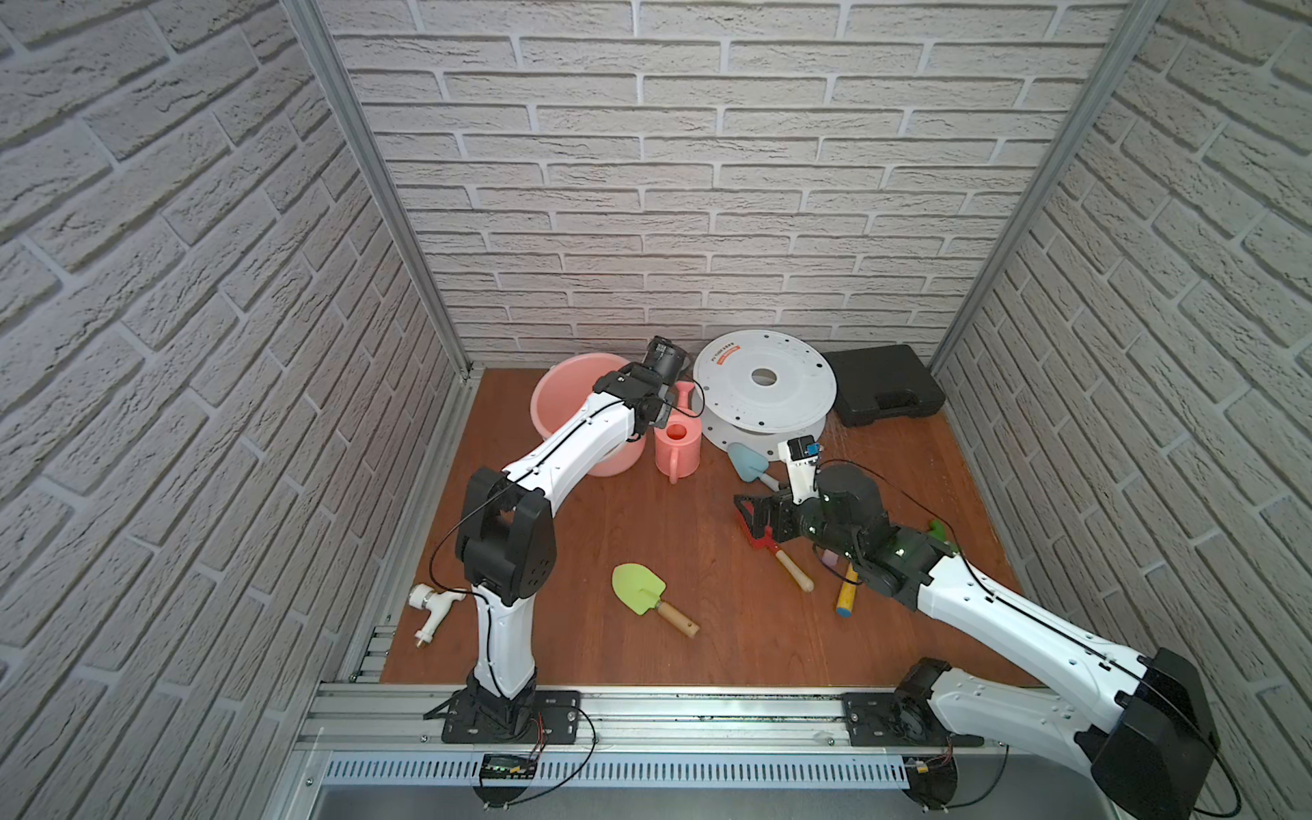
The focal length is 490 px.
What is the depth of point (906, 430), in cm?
111.6
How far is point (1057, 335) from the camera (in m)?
0.871
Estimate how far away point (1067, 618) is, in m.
0.853
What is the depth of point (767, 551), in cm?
92.9
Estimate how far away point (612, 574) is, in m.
0.897
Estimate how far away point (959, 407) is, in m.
1.170
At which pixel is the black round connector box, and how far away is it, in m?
(937, 775), 0.720 m
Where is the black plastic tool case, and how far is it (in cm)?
(877, 382), 111.0 cm
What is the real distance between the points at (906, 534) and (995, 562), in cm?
48.1
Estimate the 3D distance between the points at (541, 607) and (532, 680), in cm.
20.1
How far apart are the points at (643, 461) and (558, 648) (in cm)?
37.7
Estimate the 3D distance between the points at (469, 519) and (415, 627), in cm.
45.6
